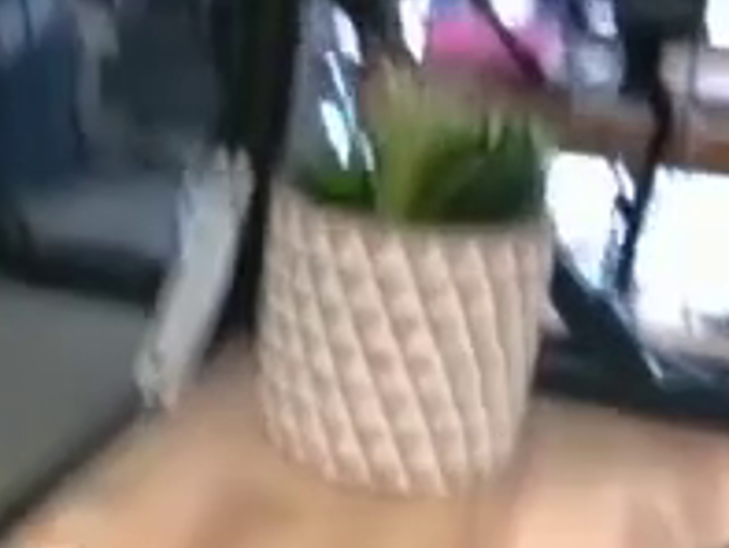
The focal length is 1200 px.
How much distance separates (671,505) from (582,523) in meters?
0.053

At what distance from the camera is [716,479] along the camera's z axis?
0.622m

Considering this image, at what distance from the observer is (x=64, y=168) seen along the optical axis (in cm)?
87.7

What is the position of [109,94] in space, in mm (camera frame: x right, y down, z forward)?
(-201, -140, 945)

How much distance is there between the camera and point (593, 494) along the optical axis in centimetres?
58.9

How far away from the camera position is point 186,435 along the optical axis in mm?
593

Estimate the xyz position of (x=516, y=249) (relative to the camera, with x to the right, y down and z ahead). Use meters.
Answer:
(0.062, -0.009, 0.545)

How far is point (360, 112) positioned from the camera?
559mm

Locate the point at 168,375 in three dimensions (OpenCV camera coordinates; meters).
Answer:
(-0.106, 0.054, 0.641)

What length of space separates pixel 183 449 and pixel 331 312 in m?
0.102

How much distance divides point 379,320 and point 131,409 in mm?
153

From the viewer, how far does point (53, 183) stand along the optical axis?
2.780 ft

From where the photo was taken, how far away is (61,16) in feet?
3.068

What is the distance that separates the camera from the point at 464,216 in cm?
55.0

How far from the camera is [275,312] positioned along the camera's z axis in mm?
573
